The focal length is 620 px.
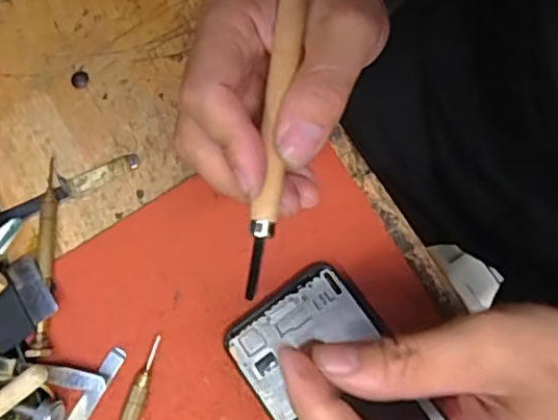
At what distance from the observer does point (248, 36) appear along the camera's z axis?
249 millimetres

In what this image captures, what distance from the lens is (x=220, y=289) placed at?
35.3cm

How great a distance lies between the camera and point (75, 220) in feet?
1.215

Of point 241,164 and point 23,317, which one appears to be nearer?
point 241,164

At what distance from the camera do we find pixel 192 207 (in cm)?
35.9

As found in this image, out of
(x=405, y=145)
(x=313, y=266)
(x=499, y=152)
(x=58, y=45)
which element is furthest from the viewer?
(x=405, y=145)

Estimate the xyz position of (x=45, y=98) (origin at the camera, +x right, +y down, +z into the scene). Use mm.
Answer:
(-145, -69, 380)

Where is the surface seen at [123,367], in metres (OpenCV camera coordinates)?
(-0.085, 0.085, 0.352)

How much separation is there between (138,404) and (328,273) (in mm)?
121

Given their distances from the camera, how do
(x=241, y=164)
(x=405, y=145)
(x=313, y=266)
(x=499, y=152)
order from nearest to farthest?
(x=241, y=164), (x=313, y=266), (x=499, y=152), (x=405, y=145)

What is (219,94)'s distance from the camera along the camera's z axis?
235 mm

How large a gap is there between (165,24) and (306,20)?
0.156 meters

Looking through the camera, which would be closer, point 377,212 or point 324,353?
point 324,353

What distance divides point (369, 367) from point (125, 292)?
0.171 m

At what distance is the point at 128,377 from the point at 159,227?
0.269ft

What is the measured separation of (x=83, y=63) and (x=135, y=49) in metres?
0.034

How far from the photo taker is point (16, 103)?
0.381m

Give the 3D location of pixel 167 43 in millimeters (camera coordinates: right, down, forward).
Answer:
(-70, -104, 378)

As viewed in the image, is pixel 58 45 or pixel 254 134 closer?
pixel 254 134

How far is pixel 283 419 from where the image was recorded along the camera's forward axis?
13.15 inches

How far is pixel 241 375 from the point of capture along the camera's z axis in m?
0.346

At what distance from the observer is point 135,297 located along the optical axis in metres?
0.358

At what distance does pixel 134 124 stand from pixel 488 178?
27.7 centimetres
